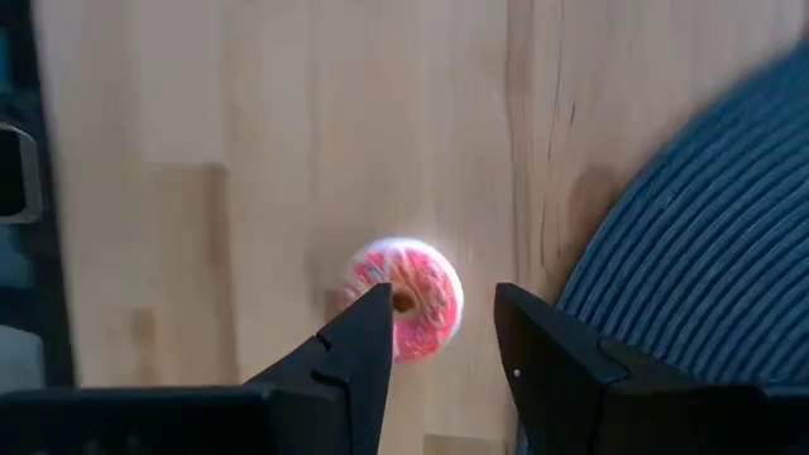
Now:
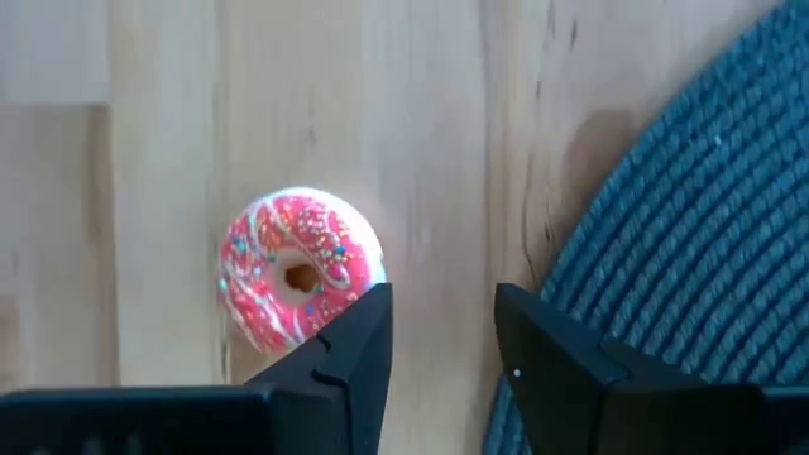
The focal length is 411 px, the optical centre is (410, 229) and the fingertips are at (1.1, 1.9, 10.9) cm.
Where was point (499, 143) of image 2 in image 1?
[522, 189]
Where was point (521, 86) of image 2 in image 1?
[536, 148]
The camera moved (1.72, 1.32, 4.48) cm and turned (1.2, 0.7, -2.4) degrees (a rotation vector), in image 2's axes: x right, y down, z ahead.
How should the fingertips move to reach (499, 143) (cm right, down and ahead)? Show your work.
Same point in image 1: (522, 189)
Lens distortion: small
Without the rotation = (522, 189) rotated by (-1.2, -0.7, 2.4) degrees = (518, 202)
Shift in y = 202 - 143 = 59 px
Pixels from centre = 202 - 229 = -27 px
Depth = (focal length * move down - pixels from centre * move ahead) / shift = (411 * 1.32 - (-27) * 4.48) / 59 = (542.52 - (-120.96)) / 59 = 663.48 / 59 = 11.2 cm
Right of the camera = (x - centre x) * depth / focal length = (499 - 410) * 11.2 / 411 = 2.4 cm
Down from the camera = (y - centre y) * depth / focal length = (143 - 229) * 11.2 / 411 = -2.3 cm
Offset = (right, down, depth) - fingertips = (2.4, -2.3, 11.2) - (1.1, 1.9, 10.9) = (1.3, -4.2, 0.3) cm
Is that point where the fingertips would close? no
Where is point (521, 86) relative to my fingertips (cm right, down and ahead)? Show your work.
Same point in image 1: (536, 148)
Lens distortion: small
Without the rotation = (536, 148) rotated by (-1.2, -0.7, 2.4) degrees = (533, 162)
Shift in y = 162 - 86 = 76 px
Pixels from centre = 162 - 229 = -67 px
Depth = (focal length * move down - pixels from centre * move ahead) / shift = (411 * 1.32 - (-67) * 4.48) / 76 = (542.52 - (-300.16)) / 76 = 842.68 / 76 = 11.1 cm
Right of the camera = (x - centre x) * depth / focal length = (521 - 410) * 11.1 / 411 = 3.0 cm
Down from the camera = (y - centre y) * depth / focal length = (86 - 229) * 11.1 / 411 = -3.9 cm
Offset = (right, down, depth) - fingertips = (3.0, -3.9, 11.1) - (1.1, 1.9, 10.9) = (1.9, -5.8, 0.2) cm
Is that point where the fingertips would close? no
